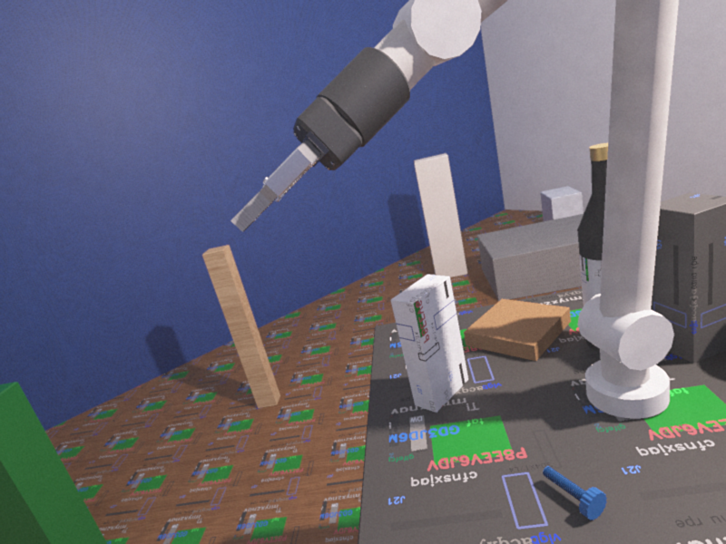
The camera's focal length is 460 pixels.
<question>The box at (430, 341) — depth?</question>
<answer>Roughly 62.9cm from the viewpoint.</answer>
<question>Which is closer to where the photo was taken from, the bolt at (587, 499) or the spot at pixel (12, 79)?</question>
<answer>The bolt at (587, 499).</answer>
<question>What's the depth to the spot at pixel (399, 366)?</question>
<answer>78.7cm.</answer>
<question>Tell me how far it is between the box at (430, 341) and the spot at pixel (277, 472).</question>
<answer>~135.8cm</answer>
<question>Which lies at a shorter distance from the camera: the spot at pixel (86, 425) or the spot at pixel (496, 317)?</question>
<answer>That's the spot at pixel (496, 317).</answer>
